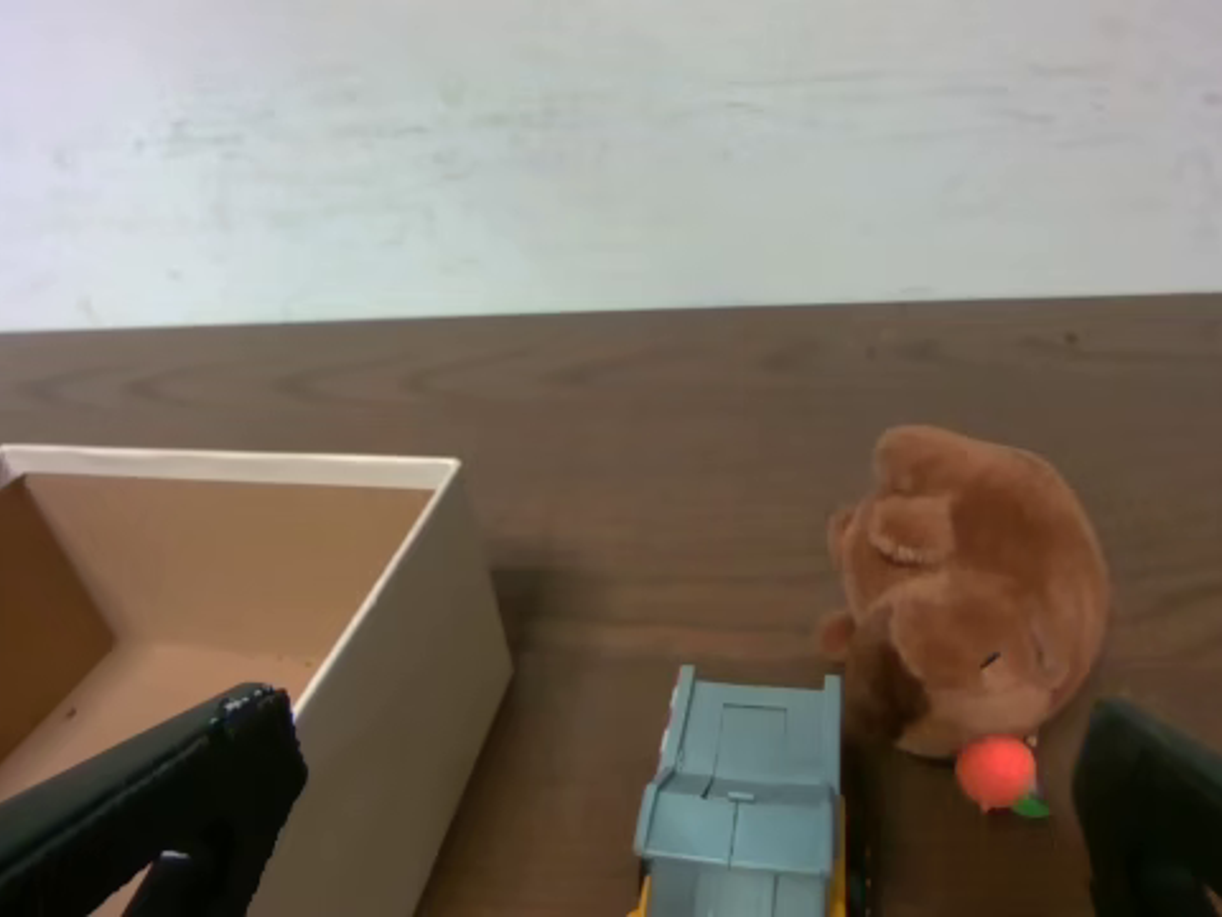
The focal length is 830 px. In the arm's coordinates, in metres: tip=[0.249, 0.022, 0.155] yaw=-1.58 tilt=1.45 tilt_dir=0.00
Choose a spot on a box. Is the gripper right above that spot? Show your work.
Box: pixel (108, 582)
Spot straight below the gripper: below the picture
Offset right in the picture ~ -0.245 m
Offset up in the picture ~ 0.192 m
Picture right, in the arm's axes = (cos(yaw), sin(yaw)) = (cos(-1.58), sin(-1.58)) = (-0.009, -1.000)
Picture up, in the arm's axes = (-sin(yaw), cos(yaw)) = (1.000, -0.009)
Move = offset right * picture right + offset up * picture up = -0.245 * (-0.009, -1.000) + 0.192 * (1.000, -0.009) = (0.194, 0.243) m
Goal = tip + move = (0.249, 0.022) + (0.194, 0.243) = (0.443, 0.265) m
Distance to move = sqrt(0.194**2 + 0.243**2) = 0.311 m
Lined up (within 0.02 m)? 0.311 >= 0.02, so no
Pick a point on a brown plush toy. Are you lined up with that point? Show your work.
Brown plush toy: pixel (968, 632)
Spot straight below the gripper: below the picture
Offset right in the picture ~ 0.075 m
Offset up in the picture ~ 0.120 m
Picture right, in the arm's axes = (cos(yaw), sin(yaw)) = (cos(-1.58), sin(-1.58)) = (-0.009, -1.000)
Picture up, in the arm's axes = (-sin(yaw), cos(yaw)) = (1.000, -0.009)
Move = offset right * picture right + offset up * picture up = 0.075 * (-0.009, -1.000) + 0.120 * (1.000, -0.009) = (0.119, -0.076) m
Goal = tip + move = (0.249, 0.022) + (0.119, -0.076) = (0.368, -0.054) m
Distance to move = sqrt(0.119**2 + (-0.076)**2) = 0.141 m
Lined up (within 0.02 m)? 0.141 >= 0.02, so no
